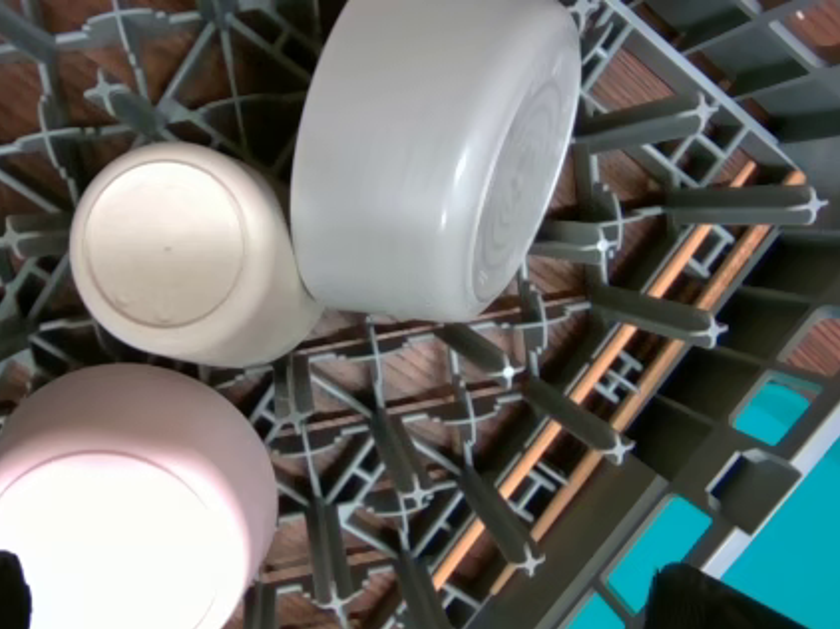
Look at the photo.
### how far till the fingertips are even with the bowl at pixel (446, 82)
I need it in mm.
That'd be 103 millimeters.

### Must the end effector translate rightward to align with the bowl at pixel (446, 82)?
Yes

